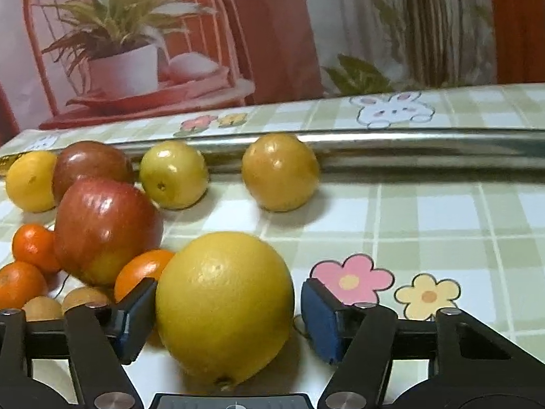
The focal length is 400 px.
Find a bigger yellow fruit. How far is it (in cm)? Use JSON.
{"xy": [224, 293], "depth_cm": 11.8}
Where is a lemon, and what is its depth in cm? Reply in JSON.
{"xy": [31, 172], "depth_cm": 30.1}
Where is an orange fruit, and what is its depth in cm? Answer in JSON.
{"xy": [148, 265], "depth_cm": 18.1}
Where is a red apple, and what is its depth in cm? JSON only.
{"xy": [107, 222], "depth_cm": 19.2}
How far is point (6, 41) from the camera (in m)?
0.67
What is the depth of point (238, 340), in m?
0.12
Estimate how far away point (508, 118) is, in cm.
27.0
